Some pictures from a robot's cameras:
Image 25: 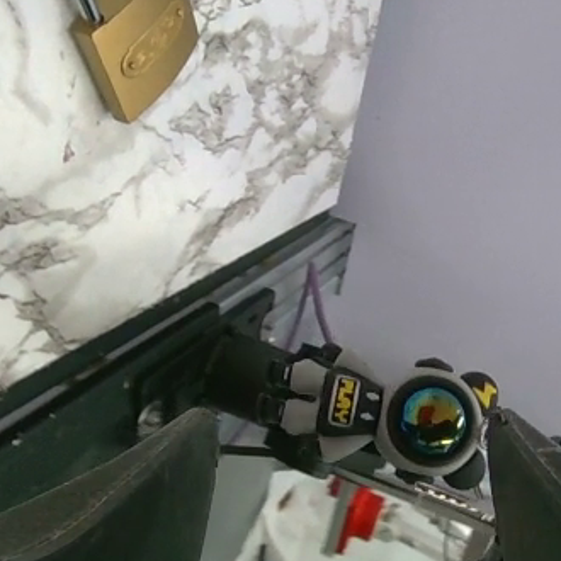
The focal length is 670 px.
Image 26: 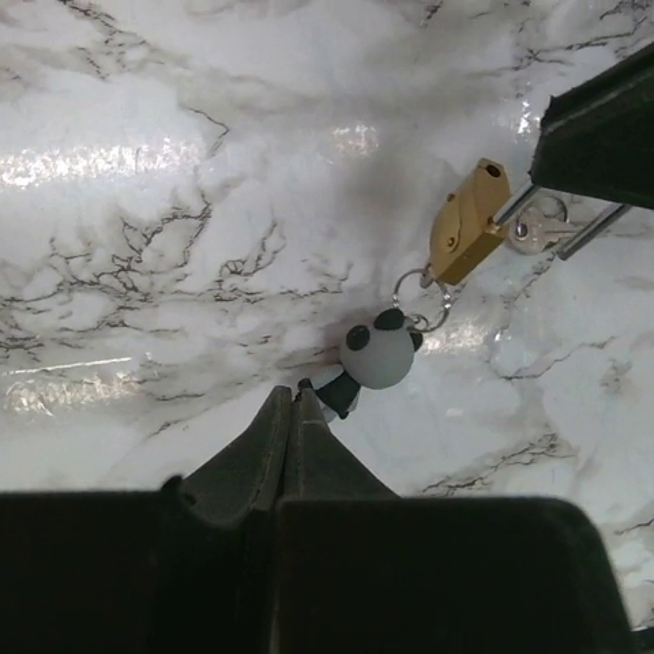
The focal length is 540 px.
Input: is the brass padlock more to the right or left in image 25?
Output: left
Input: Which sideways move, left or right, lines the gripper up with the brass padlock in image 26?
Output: right
